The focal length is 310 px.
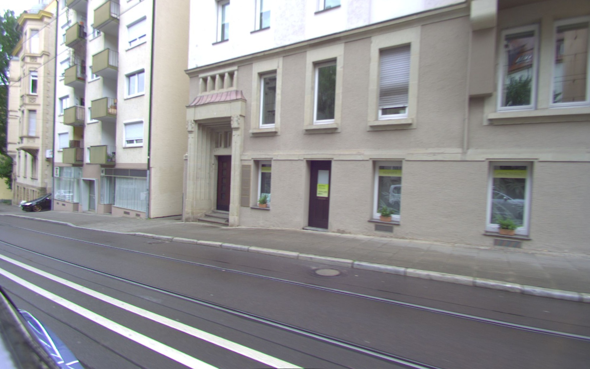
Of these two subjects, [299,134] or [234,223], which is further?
[234,223]

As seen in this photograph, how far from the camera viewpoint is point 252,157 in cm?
1128

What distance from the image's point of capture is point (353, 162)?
9.17 m

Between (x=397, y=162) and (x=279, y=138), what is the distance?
161 inches

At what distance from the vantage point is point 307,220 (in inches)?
404

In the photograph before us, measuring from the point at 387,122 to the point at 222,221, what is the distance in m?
7.46

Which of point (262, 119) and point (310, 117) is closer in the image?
point (310, 117)

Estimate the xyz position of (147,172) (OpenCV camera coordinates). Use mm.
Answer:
(-7166, -513, 15326)

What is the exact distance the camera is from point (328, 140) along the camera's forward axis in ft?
31.8

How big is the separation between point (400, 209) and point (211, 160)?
8.29 metres

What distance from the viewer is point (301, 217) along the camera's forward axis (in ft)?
33.2

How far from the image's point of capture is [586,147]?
6.37m

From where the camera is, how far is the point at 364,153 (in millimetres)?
8917

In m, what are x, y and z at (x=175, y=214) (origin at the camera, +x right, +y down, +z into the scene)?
(-6.19, 1.63, 16.48)

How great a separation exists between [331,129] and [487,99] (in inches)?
162

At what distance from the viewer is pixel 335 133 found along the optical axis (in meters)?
9.57

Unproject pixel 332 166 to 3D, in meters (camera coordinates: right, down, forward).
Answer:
(1.37, -0.53, 9.91)

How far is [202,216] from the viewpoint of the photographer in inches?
524

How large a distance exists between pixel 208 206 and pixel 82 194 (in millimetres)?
12204

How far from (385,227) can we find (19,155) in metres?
41.2

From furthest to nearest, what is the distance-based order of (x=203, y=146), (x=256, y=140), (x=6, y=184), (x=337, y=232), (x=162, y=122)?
(x=6, y=184), (x=162, y=122), (x=203, y=146), (x=256, y=140), (x=337, y=232)

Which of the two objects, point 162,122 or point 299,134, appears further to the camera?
point 162,122

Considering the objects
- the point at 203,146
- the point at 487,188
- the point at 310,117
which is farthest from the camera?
the point at 203,146
